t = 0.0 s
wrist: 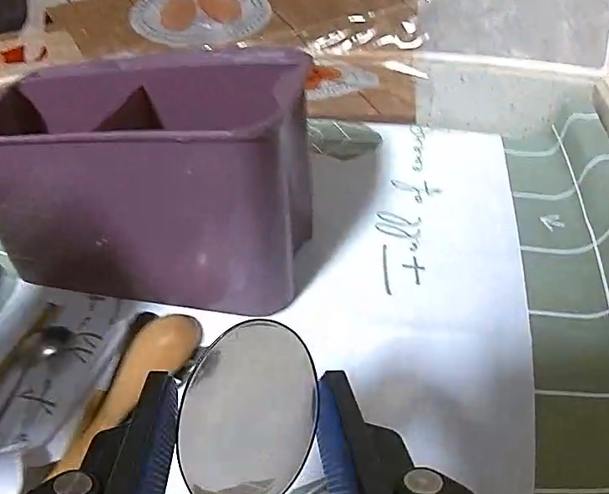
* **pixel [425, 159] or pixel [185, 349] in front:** pixel [185, 349]
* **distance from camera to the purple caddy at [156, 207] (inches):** 8.7
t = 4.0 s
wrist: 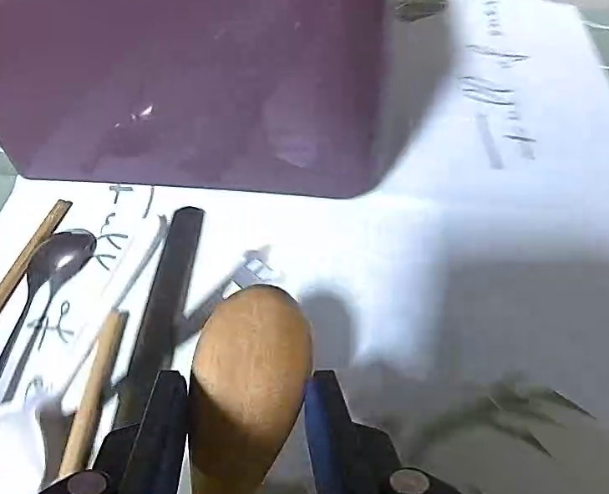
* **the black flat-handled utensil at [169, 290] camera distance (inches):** 7.2
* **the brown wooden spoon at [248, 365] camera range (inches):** 4.7
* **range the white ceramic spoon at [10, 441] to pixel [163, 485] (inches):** 4.2
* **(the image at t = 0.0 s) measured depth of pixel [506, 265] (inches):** 10.8
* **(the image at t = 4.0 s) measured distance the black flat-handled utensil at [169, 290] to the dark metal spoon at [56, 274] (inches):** 2.1
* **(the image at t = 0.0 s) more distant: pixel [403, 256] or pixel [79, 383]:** pixel [403, 256]
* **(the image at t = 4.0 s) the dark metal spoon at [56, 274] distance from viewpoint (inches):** 7.6
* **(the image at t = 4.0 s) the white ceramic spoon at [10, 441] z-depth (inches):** 5.9
